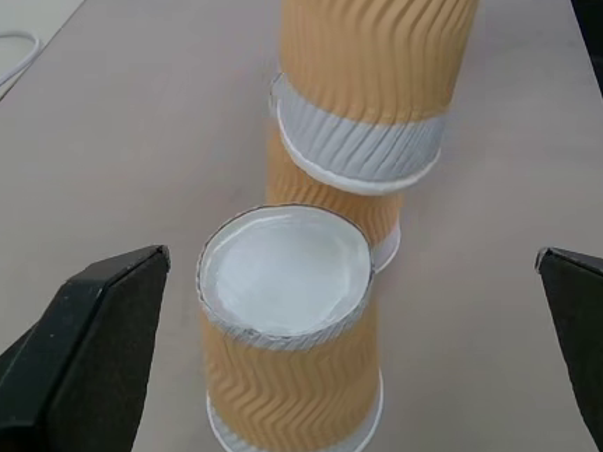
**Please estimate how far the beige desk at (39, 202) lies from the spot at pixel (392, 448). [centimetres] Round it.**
roughly 22 cm

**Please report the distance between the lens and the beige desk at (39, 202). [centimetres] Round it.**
Its depth is about 30 cm.

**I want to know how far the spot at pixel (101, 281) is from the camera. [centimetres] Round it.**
I'd say 8 cm.

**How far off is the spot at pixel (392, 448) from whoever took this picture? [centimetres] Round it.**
20 cm, roughly.

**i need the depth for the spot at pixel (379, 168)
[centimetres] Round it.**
The depth is 16 cm.

